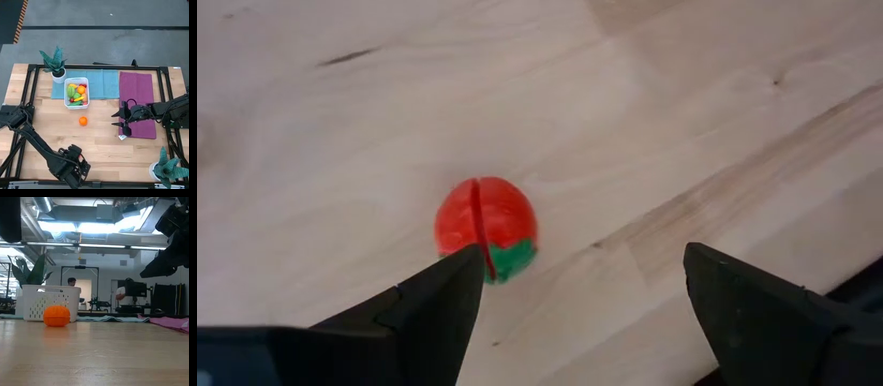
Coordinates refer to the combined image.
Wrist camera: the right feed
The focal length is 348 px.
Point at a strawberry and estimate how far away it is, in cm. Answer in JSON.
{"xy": [485, 227], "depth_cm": 13.3}
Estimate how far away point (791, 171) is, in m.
0.205
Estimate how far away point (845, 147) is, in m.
0.212
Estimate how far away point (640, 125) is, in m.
0.190
